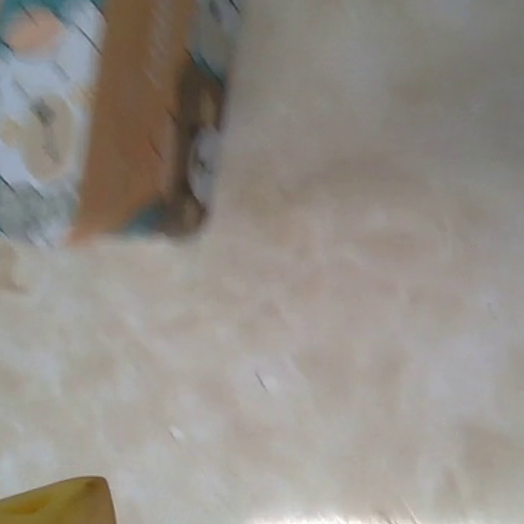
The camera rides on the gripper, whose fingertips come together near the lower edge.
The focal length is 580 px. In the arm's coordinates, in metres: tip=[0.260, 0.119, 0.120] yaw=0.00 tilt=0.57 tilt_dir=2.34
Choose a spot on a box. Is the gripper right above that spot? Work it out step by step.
Box: pixel (42, 68)
Where the gripper would land: (461, 371)
Offset right in the picture ~ -0.108 m
Offset up in the picture ~ 0.095 m
Picture right, in the arm's axes = (cos(yaw), sin(yaw)) = (cos(0.00), sin(0.00)) = (1.000, 0.000)
Picture up, in the arm's axes = (-sin(yaw), cos(yaw)) = (0.000, 1.000)
Move = offset right * picture right + offset up * picture up = -0.108 * (1.000, 0.000) + 0.095 * (0.000, 1.000) = (-0.108, 0.095) m
Target = tip + move = (0.260, 0.119) + (-0.108, 0.095) = (0.152, 0.214) m
Distance to move = sqrt((-0.108)**2 + 0.095**2) = 0.144 m
Lined up (within 0.02 m)? 0.144 >= 0.02, so no
